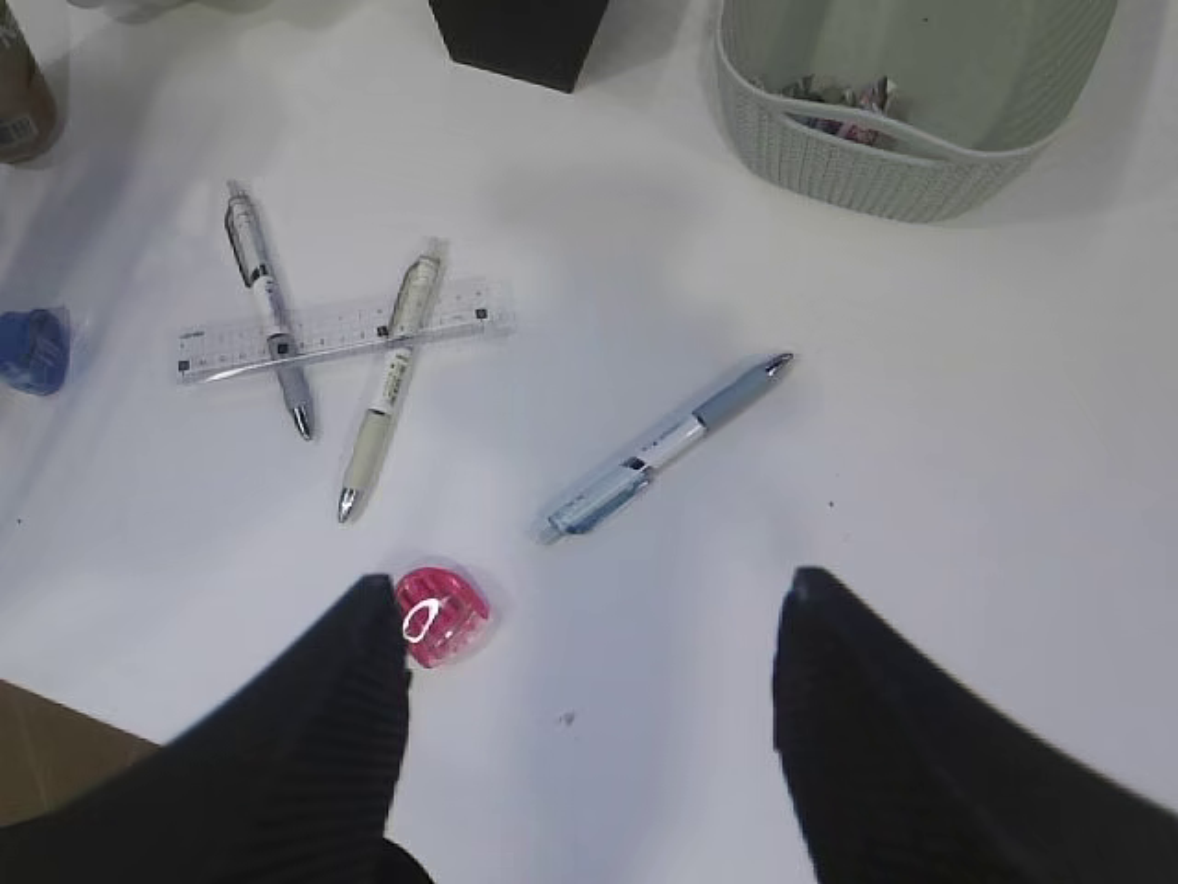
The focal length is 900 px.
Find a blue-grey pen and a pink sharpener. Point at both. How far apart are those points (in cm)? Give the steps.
Blue-grey pen: pixel (602, 496), depth ≈ 41.4 cm
Pink sharpener: pixel (444, 608), depth ≈ 40.0 cm
Difference in the image plane ≈ 8.5 cm
Depth difference = 41.4 − 40.0 = 1.4 cm
Total distance = √(difference in the image plane² + depth difference²) = √(8.5² + 1.4²) = 8.6 cm
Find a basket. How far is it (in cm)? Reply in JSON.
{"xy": [987, 72], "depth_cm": 45.7}
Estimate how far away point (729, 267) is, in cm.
44.8
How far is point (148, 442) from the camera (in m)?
0.454
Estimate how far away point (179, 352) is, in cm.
45.7
